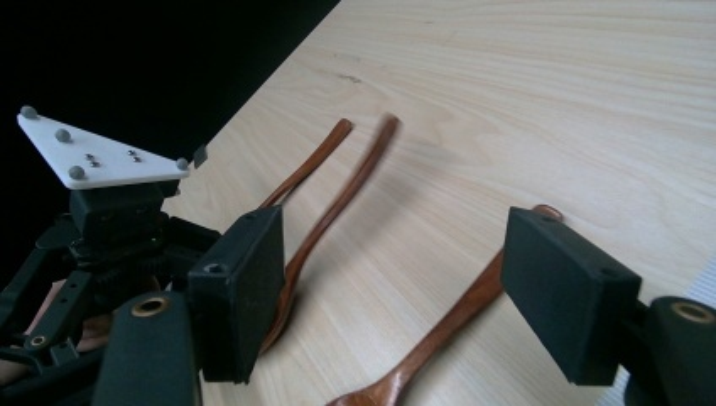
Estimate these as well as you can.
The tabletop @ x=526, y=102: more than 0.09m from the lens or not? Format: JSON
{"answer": true}
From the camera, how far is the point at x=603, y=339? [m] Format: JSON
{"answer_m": 0.067}
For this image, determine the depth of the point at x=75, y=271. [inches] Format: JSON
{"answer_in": 8.0}
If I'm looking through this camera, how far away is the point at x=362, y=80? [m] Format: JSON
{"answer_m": 0.352}
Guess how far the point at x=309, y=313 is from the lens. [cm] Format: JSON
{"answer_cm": 22.6}
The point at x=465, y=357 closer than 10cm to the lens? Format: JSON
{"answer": false}
